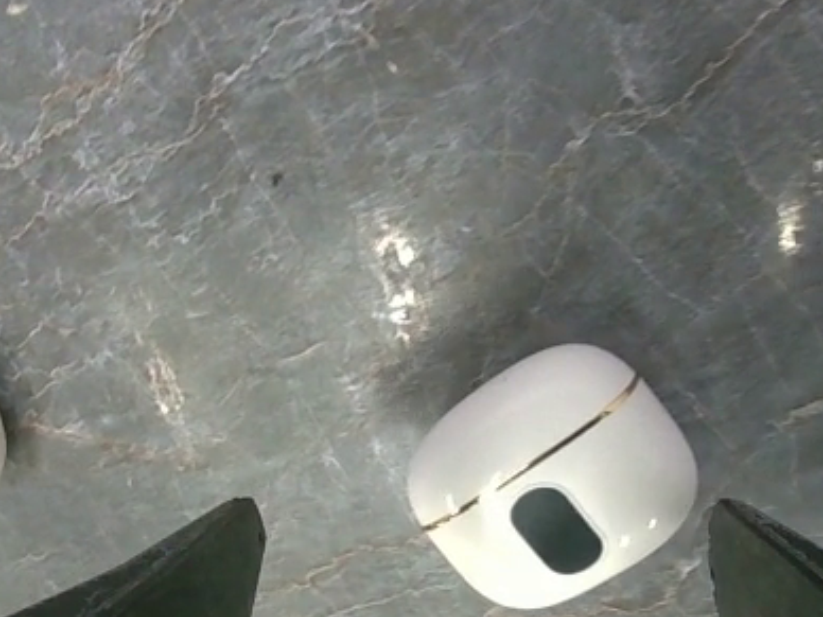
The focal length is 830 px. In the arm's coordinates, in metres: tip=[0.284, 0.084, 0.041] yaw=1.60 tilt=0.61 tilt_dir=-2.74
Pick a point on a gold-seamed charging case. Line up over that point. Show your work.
Gold-seamed charging case: pixel (552, 473)
Going straight down, the gripper lands at: (493, 504)
Offset right in the image ~ 0.011 m
Offset up in the image ~ 0.007 m
Image right, in the arm's axes = (cos(yaw), sin(yaw)) = (cos(1.60), sin(1.60)) = (-0.029, 1.000)
Image up, in the arm's axes = (-sin(yaw), cos(yaw)) = (-1.000, -0.029)
Move = offset right * image right + offset up * image up = 0.011 * (-0.029, 1.000) + 0.007 * (-1.000, -0.029) = (-0.007, 0.011) m
Goal = tip + move = (0.284, 0.084) + (-0.007, 0.011) = (0.277, 0.095) m
Distance to move = sqrt((-0.007)**2 + 0.011**2) = 0.013 m
Already lined up (within 0.02 m)? 0.013 < 0.02, so yes
